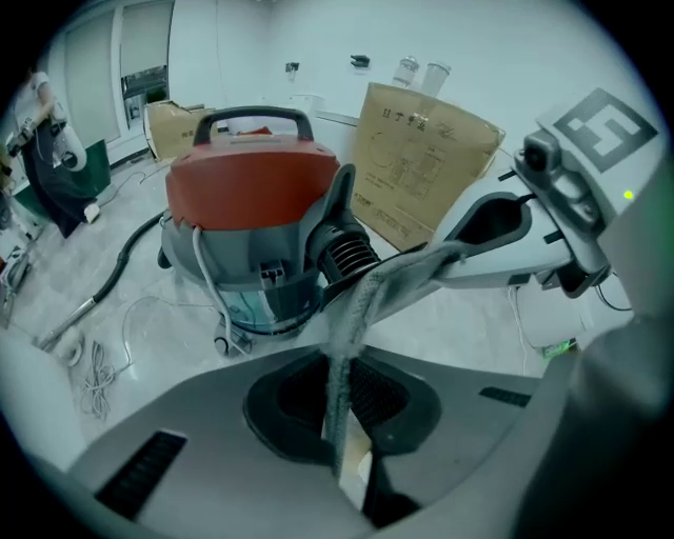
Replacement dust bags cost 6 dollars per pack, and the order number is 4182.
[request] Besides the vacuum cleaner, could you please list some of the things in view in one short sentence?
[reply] There are cardboard boxes, a coiled cable, two clear containers, a person and a robot arm with a square marker.
[request] Pick the nearer of the cardboard box at column 421, row 158 and the spot at column 344, row 253. Answer in a sentence.
[reply] Of the cardboard box at column 421, row 158 and the spot at column 344, row 253, the shallower in depth is the spot at column 344, row 253.
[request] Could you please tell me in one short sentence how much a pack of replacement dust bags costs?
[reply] A pack of replacement dust bags costs 6 dollars.
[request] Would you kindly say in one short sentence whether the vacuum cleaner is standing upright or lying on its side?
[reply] The vacuum cleaner is standing upright.
[request] What's the camera's distance to the spot at column 339, row 206? Answer in a sentence.
[reply] The image puts the spot at column 339, row 206 at a depth of 140 mm.
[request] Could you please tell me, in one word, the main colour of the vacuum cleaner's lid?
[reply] Red
